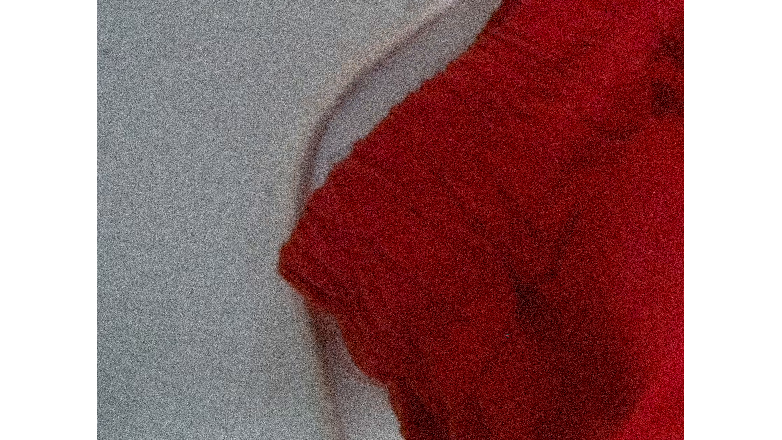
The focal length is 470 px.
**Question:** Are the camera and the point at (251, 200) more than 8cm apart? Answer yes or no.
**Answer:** yes

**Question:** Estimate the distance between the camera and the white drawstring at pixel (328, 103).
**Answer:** 12.3cm

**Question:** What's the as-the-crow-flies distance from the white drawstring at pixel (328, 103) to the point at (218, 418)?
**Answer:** 7.4cm

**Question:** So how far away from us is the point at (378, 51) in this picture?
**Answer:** 12.4cm

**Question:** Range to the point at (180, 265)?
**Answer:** 12.2cm

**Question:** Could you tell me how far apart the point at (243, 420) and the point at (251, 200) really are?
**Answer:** 4.9cm

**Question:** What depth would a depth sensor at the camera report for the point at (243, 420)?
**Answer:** 12.4cm

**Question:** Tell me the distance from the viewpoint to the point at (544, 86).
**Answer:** 11.9cm

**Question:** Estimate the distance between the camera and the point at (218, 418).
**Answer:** 12.3cm

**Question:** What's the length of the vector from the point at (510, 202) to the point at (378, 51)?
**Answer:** 4.9cm

